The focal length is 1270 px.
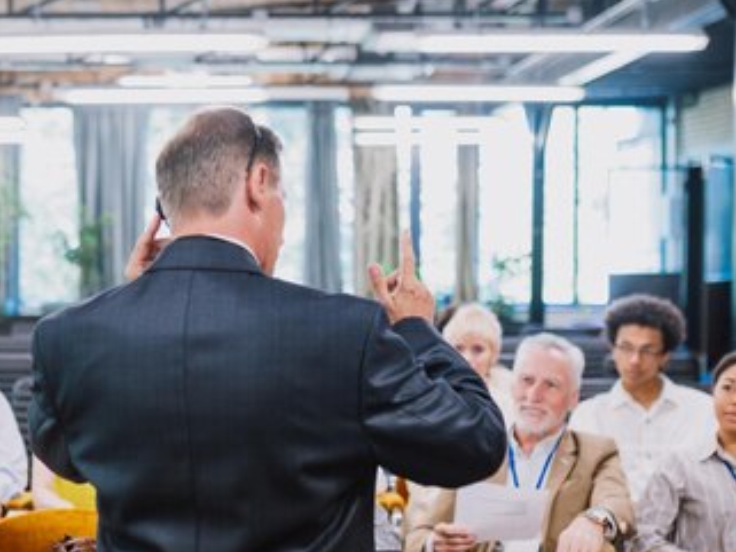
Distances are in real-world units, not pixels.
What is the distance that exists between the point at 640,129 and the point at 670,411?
13.4 m

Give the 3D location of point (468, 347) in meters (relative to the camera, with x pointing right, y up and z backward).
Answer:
(0.40, -0.28, -5.12)

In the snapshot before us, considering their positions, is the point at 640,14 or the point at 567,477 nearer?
the point at 567,477

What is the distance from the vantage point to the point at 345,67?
574 inches

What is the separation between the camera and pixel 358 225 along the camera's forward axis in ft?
59.2

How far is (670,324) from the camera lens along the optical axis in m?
5.04

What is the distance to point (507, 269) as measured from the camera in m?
16.5

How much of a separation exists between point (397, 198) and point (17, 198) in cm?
537

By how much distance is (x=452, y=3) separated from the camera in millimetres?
14660

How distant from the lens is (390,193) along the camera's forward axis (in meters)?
18.0

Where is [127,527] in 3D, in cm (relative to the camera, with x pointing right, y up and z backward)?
(-32, -34, -167)

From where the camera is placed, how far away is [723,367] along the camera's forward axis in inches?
171

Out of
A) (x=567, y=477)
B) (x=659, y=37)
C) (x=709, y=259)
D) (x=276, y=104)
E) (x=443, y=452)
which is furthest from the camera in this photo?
(x=276, y=104)

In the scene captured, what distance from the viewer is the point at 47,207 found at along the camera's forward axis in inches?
711

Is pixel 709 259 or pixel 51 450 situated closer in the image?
pixel 51 450

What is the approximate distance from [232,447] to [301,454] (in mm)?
88

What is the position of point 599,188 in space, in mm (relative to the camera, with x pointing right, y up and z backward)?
(3192, 1210, -18047)

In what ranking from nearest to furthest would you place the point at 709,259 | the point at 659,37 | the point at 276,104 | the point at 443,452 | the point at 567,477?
the point at 443,452 → the point at 567,477 → the point at 659,37 → the point at 709,259 → the point at 276,104

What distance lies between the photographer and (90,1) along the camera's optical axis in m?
13.7

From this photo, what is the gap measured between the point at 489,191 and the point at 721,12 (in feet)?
28.6

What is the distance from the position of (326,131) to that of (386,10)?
11.4ft

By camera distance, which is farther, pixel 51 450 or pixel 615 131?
pixel 615 131

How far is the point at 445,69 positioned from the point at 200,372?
15.8 metres
